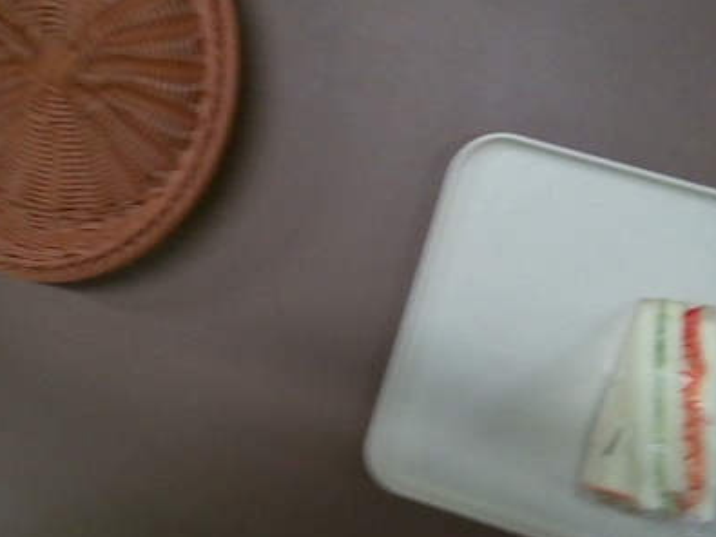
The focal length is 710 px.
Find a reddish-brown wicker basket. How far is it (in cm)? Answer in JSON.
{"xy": [40, 77], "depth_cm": 50.6}
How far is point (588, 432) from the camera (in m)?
0.494
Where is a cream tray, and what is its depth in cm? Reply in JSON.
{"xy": [528, 296], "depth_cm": 48.1}
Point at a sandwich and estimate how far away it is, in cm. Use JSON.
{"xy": [664, 412], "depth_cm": 46.8}
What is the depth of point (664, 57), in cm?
43.7
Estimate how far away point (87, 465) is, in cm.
58.3
